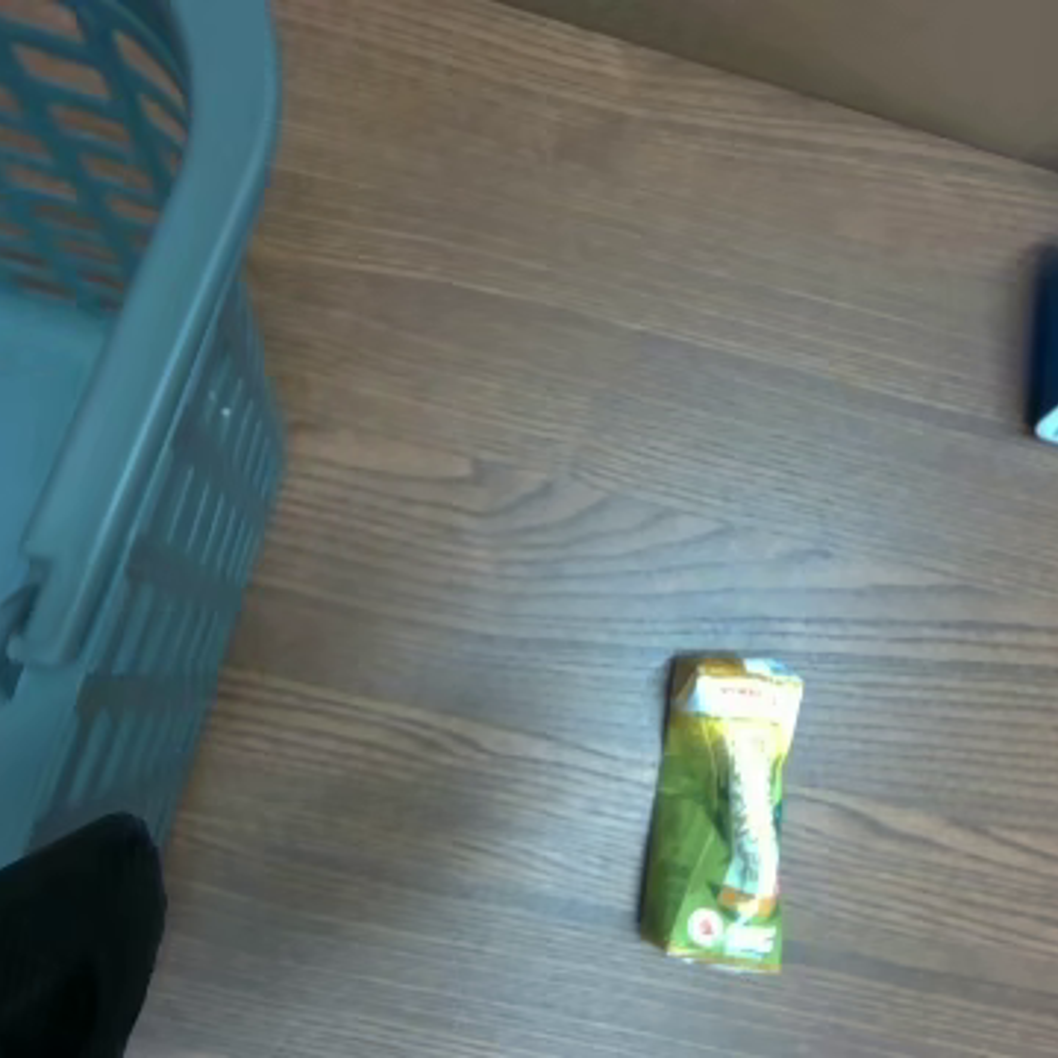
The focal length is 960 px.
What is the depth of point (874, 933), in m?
0.463
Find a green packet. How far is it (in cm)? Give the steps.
Location: (709, 906)
Edges: (710, 962), (732, 660)
Apparent size = √((732 - 710)² + (962 - 660)²) = 303 px
Physical size ≈ 13.1 cm
Distance from the camera = focal length · physical size / apparent size = 960 · 13.1 / 303 = 41.5 cm
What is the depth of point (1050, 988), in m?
0.472
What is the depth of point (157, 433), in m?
0.185
